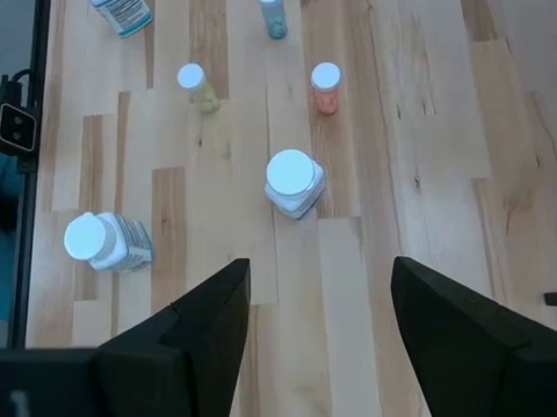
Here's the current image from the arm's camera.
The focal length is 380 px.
If we only count the gripper's forward direction, how far is the white cap seen at (289, 166) from the fingertips (cm)? Answer in a sentence. -> The fingertips would come level with the white cap seen at (289, 166) after a forward move of 20.7 cm.
How big is the sideways gap from the hand to the small pale bottle seen at (192, 75), and which way (cm)? Answer in a sentence. -> Relative to the jaws, the side-to-side position of the small pale bottle seen at (192, 75) is 10.6 cm to the left.
How far back from the lens is the small pale bottle seen at (192, 75) (cm)? Answer in a sentence. -> The depth at the small pale bottle seen at (192, 75) is 36.4 cm.
right of the claw: the white cap seen at (289, 166)? Yes or no? -> no
